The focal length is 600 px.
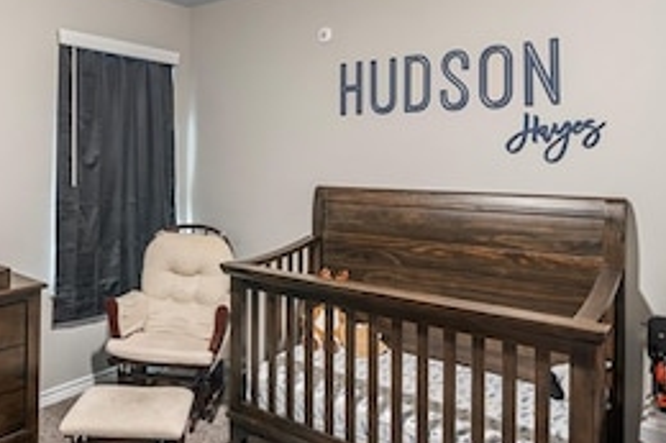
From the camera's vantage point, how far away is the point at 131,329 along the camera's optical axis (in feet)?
10.2

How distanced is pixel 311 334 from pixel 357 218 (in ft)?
2.89

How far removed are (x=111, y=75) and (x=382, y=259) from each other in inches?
74.0

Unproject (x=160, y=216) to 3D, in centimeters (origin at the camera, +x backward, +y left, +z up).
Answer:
(-375, 116, 5)

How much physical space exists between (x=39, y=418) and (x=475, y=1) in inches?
114

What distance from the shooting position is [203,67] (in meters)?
3.80

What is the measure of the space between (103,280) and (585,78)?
2.71 meters

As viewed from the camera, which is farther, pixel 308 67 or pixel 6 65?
pixel 308 67

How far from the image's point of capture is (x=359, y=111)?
3.23 metres

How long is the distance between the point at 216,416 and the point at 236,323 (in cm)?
75

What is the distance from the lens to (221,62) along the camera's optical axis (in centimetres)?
371

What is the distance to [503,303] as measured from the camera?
2.86 m

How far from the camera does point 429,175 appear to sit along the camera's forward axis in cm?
307

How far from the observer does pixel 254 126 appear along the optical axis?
142 inches

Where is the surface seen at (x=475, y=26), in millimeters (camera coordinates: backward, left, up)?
(-2871, -628, 939)

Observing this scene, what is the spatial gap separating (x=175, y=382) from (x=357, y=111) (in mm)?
1771

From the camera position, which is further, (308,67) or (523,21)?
(308,67)

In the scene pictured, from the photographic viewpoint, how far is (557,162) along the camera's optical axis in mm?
2768

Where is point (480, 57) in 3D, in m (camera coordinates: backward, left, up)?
(-2.87, -0.65, 0.79)

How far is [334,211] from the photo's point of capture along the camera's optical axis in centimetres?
331
